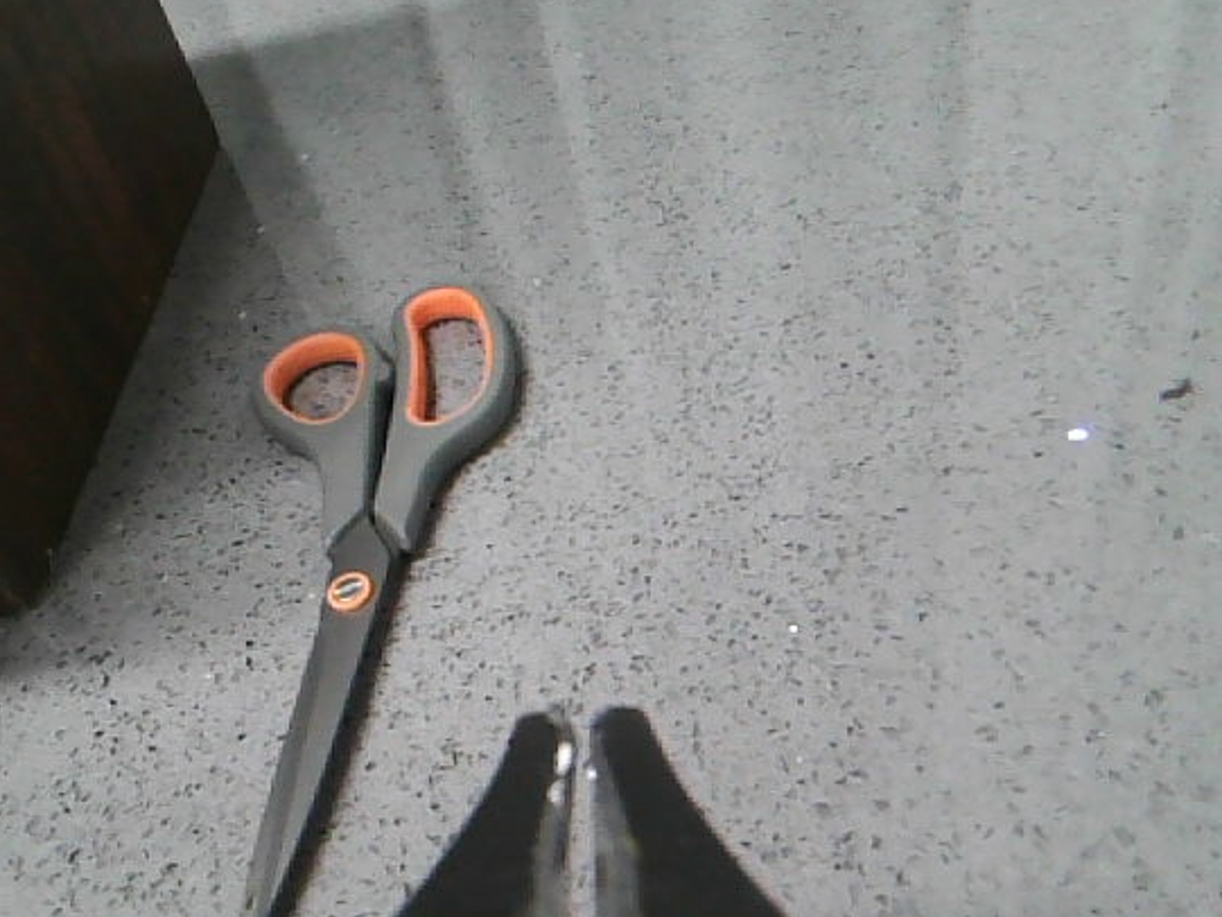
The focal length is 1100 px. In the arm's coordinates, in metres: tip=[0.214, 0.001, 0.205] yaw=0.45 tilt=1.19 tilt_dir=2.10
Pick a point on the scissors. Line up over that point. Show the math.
Scissors: at (382, 461)
Going straight down, the gripper lands: below the image
Error right in the image ≈ -0.070 m
Error up in the image ≈ 0.161 m
Image right, in the arm's axes = (cos(yaw), sin(yaw)) = (cos(0.45), sin(0.45)) = (0.900, 0.435)
Image up, in the arm's axes = (-sin(yaw), cos(yaw)) = (-0.435, 0.900)
Move = error right × image right + error up × image up = -0.070 × (0.900, 0.435) + 0.161 × (-0.435, 0.900) = (-0.133, 0.114) m
Target = tip + move = (0.214, 0.001) + (-0.133, 0.114) = (0.081, 0.115) m
Distance to move = √((-0.133)² + 0.114²) = 0.175 m
Lined up before moving (within 0.02 m)? 0.175 ≥ 0.02, so no
